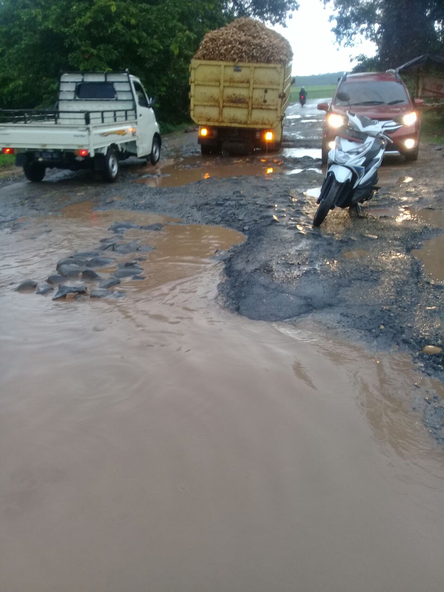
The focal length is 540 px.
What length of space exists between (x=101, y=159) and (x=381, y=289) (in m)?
6.61

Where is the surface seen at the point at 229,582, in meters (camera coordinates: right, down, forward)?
(0.03, 1.04, 1.94)

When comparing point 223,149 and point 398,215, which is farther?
point 223,149

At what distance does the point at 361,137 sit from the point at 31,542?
6.11 meters

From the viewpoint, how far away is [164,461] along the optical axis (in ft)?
8.30

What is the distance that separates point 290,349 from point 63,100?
410 inches

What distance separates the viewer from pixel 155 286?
4.72 meters

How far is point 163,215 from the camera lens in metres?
7.25

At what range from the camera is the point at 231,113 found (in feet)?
42.3

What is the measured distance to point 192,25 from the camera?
21.1m

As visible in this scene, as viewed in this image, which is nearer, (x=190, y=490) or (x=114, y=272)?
(x=190, y=490)

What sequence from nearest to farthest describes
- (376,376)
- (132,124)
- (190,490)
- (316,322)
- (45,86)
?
(190,490), (376,376), (316,322), (132,124), (45,86)

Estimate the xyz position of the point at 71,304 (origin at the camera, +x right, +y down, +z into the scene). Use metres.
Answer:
(-1.22, 0.07, 4.37)

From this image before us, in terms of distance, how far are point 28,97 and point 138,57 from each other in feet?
14.0

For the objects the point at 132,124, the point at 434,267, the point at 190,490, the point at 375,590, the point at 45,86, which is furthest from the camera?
the point at 45,86

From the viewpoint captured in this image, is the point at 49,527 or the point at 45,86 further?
the point at 45,86

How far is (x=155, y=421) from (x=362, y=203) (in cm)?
564

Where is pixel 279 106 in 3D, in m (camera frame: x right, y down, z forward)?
(1.34, -4.43, 12.54)

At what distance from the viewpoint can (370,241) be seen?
575cm

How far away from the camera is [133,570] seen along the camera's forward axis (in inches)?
78.6

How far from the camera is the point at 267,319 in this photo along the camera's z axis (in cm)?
401

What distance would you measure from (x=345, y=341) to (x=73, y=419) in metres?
1.86

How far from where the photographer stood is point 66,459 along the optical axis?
2559mm
